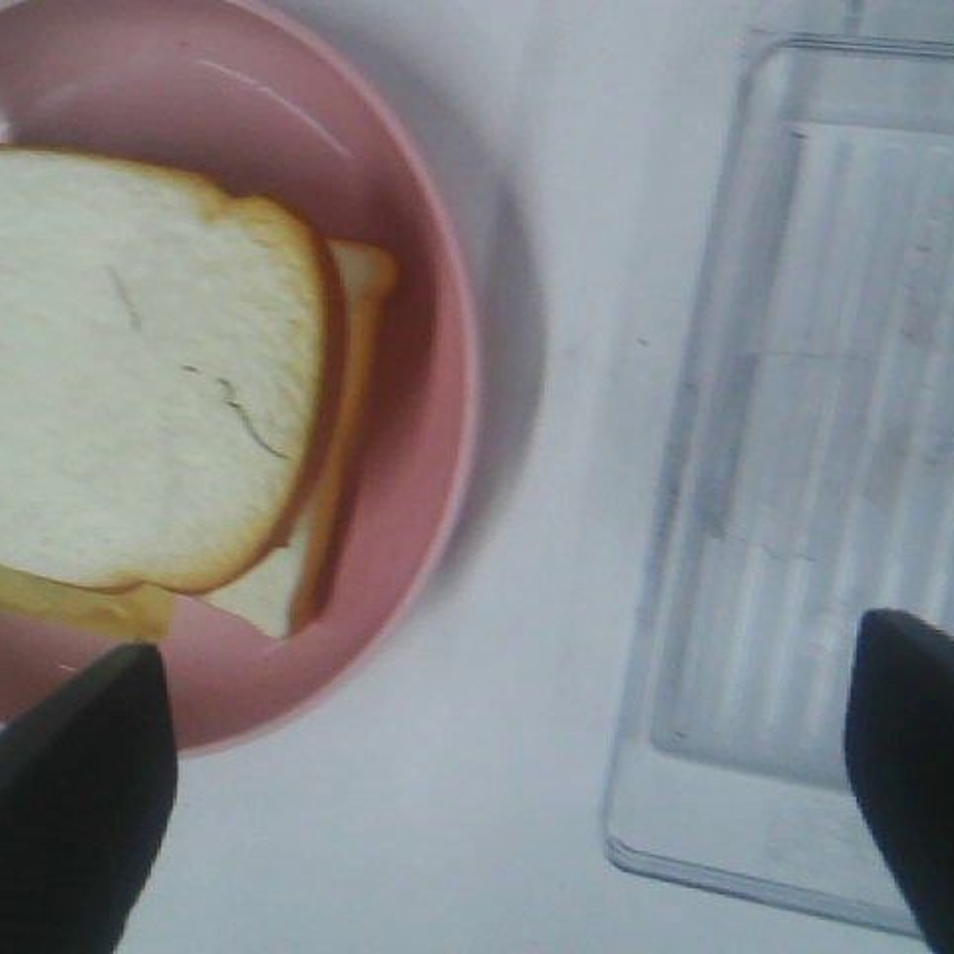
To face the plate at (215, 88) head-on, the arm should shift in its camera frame up.
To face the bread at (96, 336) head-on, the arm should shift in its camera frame up.
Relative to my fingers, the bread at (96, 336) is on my left.
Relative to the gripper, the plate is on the left.
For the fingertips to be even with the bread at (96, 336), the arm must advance 5.0 in.
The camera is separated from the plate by 10.6 in.
